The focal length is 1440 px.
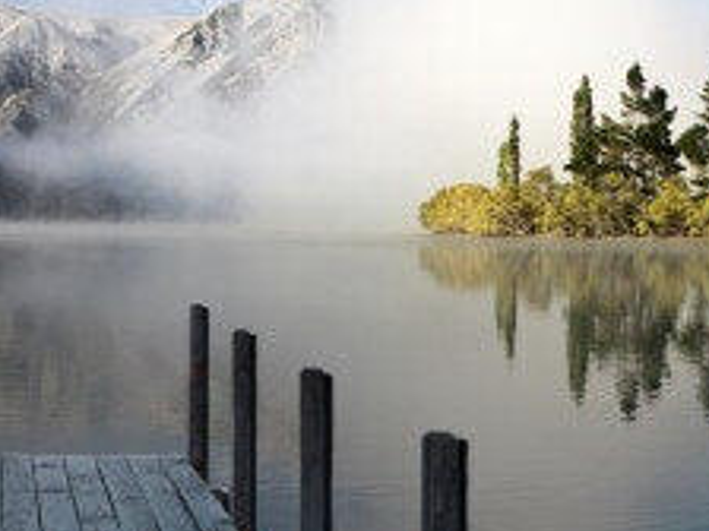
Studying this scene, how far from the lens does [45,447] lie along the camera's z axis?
27.1 meters

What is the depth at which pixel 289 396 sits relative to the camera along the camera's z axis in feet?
118

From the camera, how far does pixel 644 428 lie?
31.9m

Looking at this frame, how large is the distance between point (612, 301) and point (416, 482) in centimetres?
5032

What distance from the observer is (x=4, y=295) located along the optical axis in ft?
234

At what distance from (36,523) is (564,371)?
98.5 feet

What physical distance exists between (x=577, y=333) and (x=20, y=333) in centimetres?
2061

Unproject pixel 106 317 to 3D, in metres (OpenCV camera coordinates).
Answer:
(-10.10, 2.14, 57.85)

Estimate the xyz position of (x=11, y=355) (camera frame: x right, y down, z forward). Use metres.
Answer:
(-10.35, 2.74, 42.57)

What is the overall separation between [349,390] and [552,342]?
51.2 feet

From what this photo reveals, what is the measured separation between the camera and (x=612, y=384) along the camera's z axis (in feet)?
131

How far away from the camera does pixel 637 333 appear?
182ft

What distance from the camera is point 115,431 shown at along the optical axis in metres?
29.1

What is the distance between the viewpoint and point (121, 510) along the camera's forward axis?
14.7 m

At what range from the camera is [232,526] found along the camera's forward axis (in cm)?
1408

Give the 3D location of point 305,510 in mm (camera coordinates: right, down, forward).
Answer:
(-404, 1987, 11697)

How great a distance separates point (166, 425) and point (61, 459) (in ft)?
41.5
